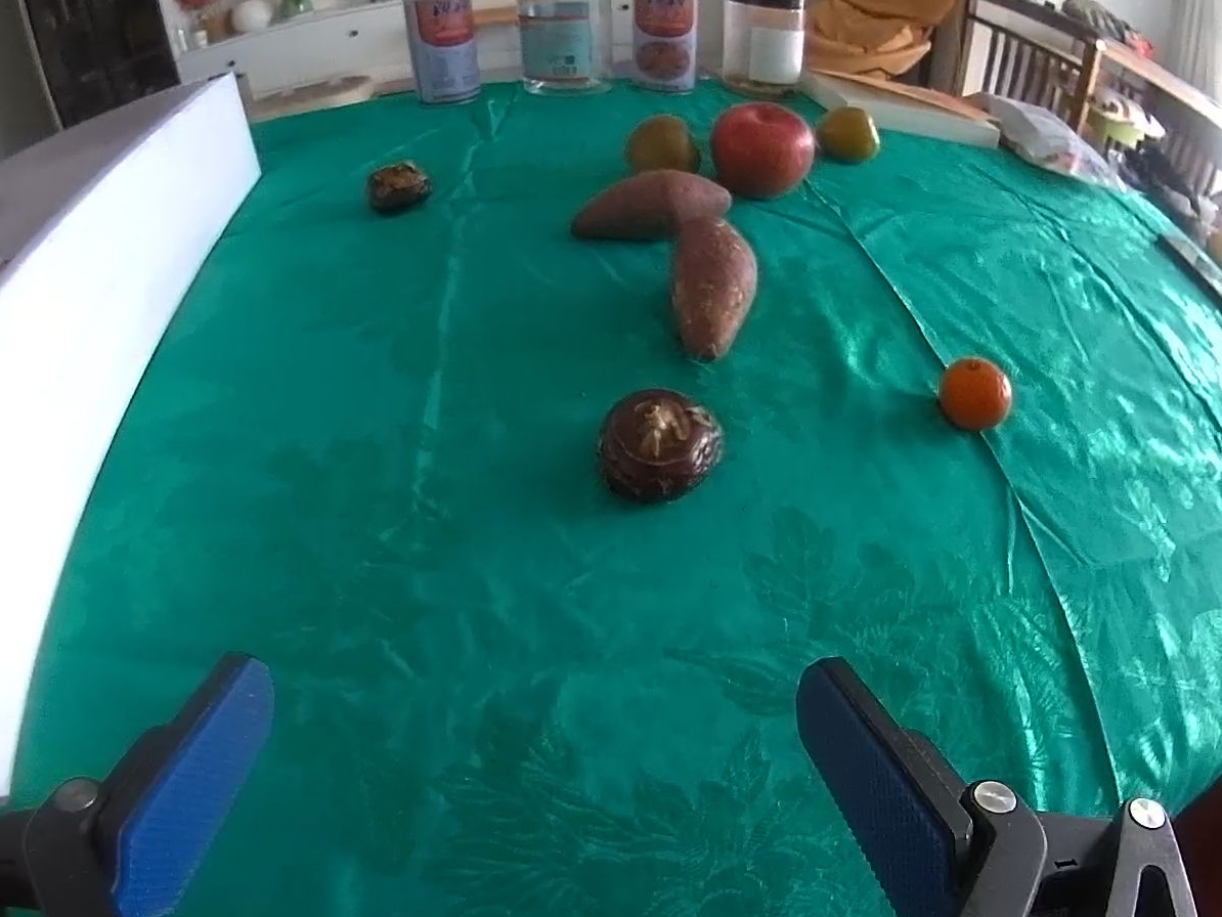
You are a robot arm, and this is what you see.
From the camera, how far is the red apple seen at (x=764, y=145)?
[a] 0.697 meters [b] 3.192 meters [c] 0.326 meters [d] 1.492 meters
[c] 0.326 meters
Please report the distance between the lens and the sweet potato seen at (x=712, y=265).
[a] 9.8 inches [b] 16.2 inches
[a] 9.8 inches
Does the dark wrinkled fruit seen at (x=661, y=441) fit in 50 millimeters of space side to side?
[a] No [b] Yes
[b] Yes
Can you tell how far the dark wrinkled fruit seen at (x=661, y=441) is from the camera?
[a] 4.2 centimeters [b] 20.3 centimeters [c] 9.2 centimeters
[b] 20.3 centimeters
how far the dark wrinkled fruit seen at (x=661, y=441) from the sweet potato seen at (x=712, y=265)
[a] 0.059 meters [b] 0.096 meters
[b] 0.096 meters
